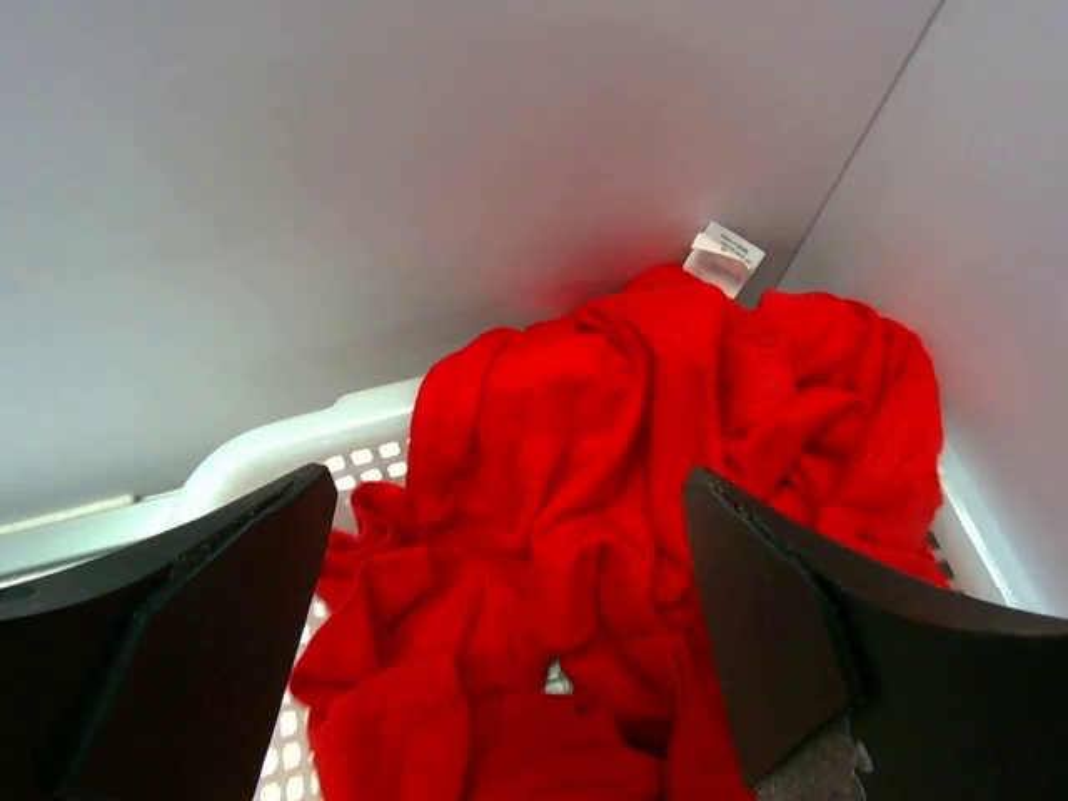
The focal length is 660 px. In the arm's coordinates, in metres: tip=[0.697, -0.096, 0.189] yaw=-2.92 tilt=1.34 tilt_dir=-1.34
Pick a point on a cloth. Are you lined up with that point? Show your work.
Cloth: pixel (528, 549)
Where the gripper would land, going straight down: (524, 592)
Offset right in the picture ≈ 0.001 m
Offset up in the picture ≈ 0.014 m
Picture right, in the arm's axes = (cos(yaw), sin(yaw)) = (cos(-2.92), sin(-2.92)) = (-0.976, -0.220)
Picture up, in the arm's axes = (-sin(yaw), cos(yaw)) = (0.220, -0.976)
Move = offset right · picture right + offset up · picture up = 0.001 · (-0.976, -0.220) + 0.014 · (0.220, -0.976) = (0.002, -0.014) m
Goal = tip + move = (0.697, -0.096) + (0.002, -0.014) = (0.699, -0.110) m
Distance to move = √(0.002² + (-0.014)²) = 0.014 m
Lined up (within 0.02 m)? 0.014 < 0.02, so yes
